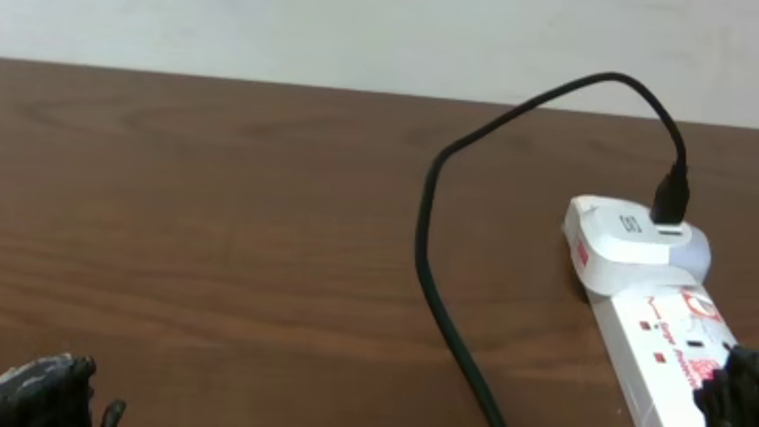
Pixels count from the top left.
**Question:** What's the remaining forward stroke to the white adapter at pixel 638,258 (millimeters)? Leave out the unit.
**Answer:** 212

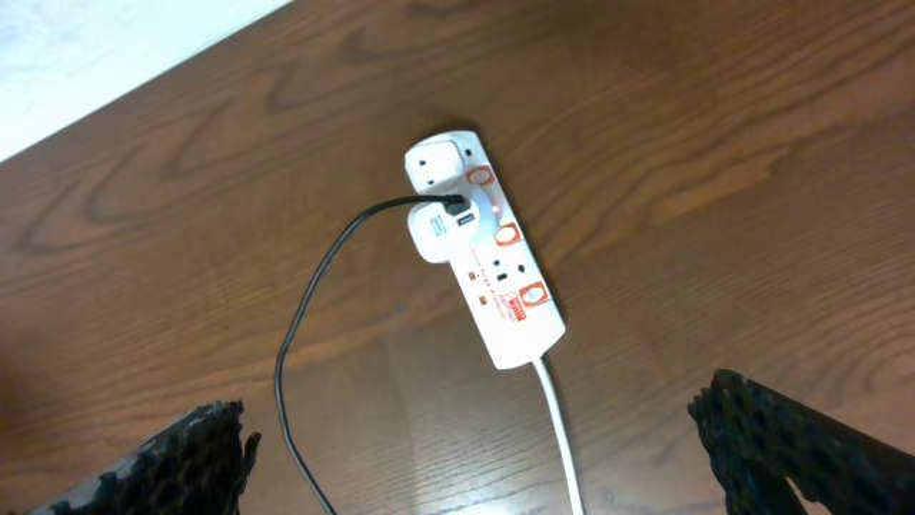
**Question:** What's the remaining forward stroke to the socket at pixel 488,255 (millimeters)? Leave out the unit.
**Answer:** 283

